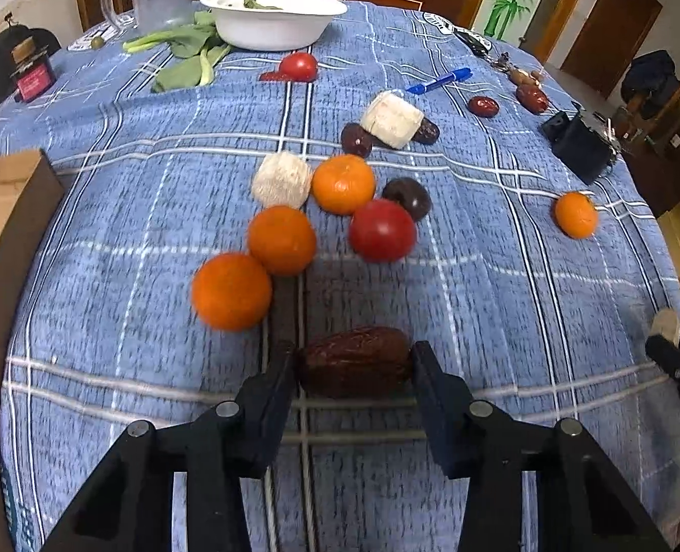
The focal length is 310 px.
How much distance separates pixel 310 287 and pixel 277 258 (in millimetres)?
24

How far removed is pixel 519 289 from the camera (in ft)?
0.522

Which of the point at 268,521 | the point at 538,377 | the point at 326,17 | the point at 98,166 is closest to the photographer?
the point at 268,521

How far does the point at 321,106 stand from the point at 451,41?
28.9 centimetres

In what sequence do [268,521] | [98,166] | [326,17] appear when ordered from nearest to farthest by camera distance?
[268,521]
[98,166]
[326,17]

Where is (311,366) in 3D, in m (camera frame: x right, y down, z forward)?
(-0.010, 0.032, 0.107)

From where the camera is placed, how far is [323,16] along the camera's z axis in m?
0.209

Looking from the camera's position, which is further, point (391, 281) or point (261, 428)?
point (391, 281)

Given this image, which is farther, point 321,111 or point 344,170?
point 321,111

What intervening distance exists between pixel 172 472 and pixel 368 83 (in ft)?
0.926

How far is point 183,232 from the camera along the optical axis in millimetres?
148

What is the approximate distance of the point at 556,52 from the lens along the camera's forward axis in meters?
2.527

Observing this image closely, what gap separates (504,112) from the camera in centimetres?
24.8

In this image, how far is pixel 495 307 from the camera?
5.95 inches

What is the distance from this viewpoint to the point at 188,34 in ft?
0.763

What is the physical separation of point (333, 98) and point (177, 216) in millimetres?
145

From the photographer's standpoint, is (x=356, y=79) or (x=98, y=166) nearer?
(x=98, y=166)

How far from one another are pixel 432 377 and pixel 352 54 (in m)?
0.311

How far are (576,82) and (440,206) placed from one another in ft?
15.486

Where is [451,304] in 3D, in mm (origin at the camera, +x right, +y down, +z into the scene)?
(56, 15, 150)

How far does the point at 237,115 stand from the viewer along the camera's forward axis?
0.643 feet

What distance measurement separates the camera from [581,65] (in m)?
2.513

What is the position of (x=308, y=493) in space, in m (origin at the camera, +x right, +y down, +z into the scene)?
(-0.014, 0.088, 0.103)
